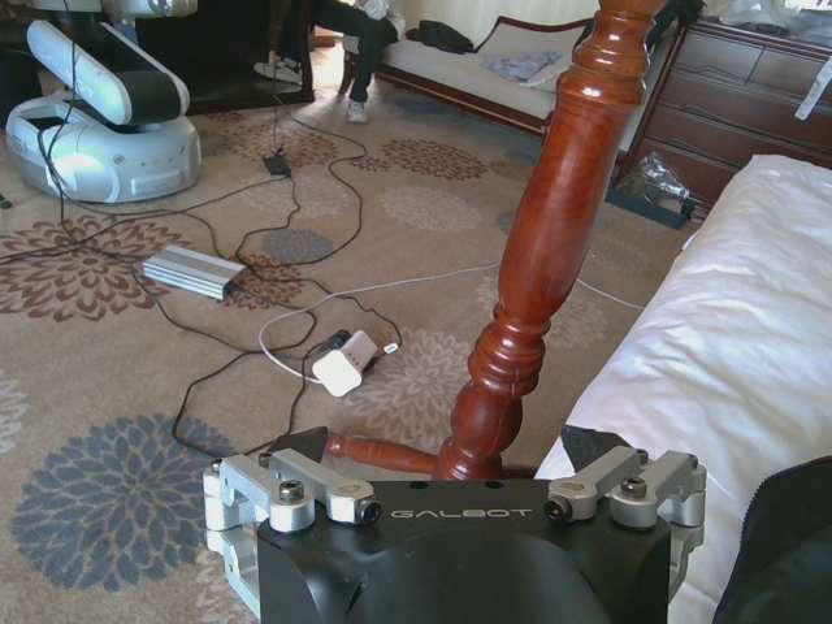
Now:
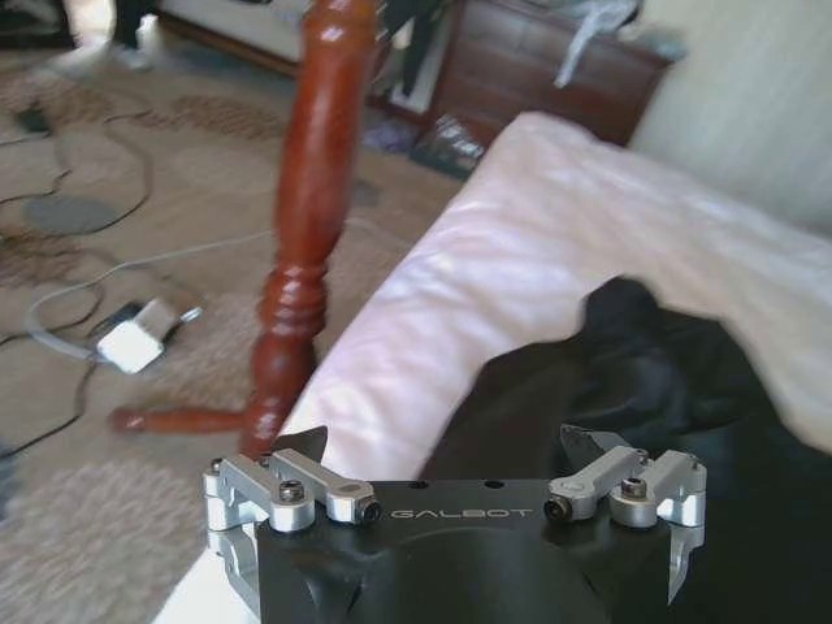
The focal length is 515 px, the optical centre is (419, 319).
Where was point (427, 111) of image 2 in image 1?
[631, 149]
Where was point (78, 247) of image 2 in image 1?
[301, 276]
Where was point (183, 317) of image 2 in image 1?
[384, 350]
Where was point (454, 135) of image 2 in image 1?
[661, 174]
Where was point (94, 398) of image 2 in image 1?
[303, 416]
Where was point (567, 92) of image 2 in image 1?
[810, 126]
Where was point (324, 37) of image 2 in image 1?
[583, 93]
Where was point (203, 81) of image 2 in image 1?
[412, 125]
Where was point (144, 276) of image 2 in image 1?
[352, 306]
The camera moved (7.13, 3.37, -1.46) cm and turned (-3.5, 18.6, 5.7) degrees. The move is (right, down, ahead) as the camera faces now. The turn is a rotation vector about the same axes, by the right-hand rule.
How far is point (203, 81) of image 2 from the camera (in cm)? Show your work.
Same point in image 1: (412, 125)
Lens distortion: small
Corrected for the turn = (412, 125) rotated by (3.5, -18.6, -5.7) degrees = (212, 84)
Shift in x = 212 - 203 = 9 px, too small to triangulate
Depth: about 294.1 cm
